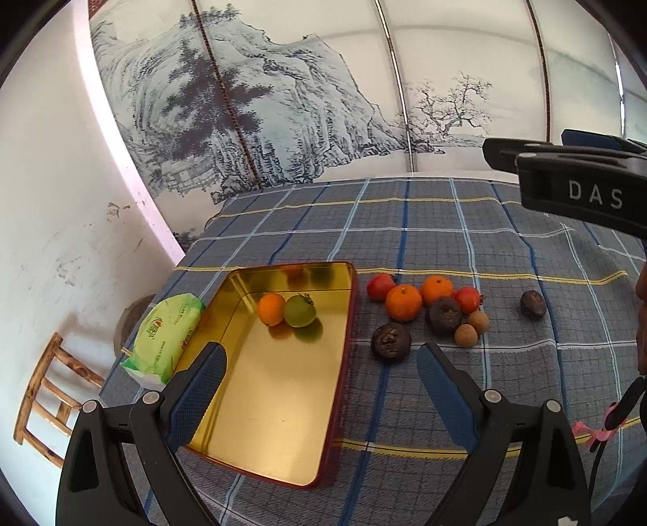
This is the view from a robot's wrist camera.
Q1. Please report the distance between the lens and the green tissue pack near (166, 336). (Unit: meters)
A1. 0.263 m.

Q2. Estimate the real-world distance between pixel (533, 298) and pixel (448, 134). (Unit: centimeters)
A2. 59.5 cm.

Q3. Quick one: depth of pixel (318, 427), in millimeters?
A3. 200 mm.

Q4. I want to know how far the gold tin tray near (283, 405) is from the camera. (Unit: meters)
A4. 0.224 m.

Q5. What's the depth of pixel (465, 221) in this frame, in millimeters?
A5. 372 mm.

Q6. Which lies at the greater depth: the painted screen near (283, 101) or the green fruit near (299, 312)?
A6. The painted screen.

